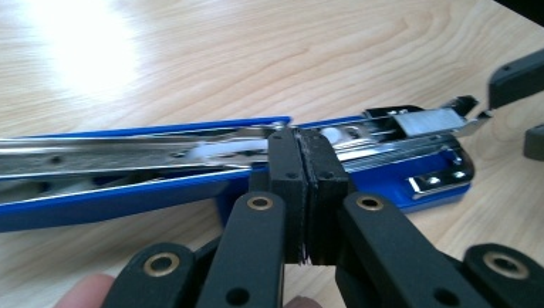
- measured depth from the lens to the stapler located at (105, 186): 93 millimetres.
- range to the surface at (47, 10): 179 millimetres.
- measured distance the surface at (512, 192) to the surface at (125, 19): 255 millimetres.
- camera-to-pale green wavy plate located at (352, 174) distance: Not in view.
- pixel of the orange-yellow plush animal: Orange-yellow plush animal not visible.
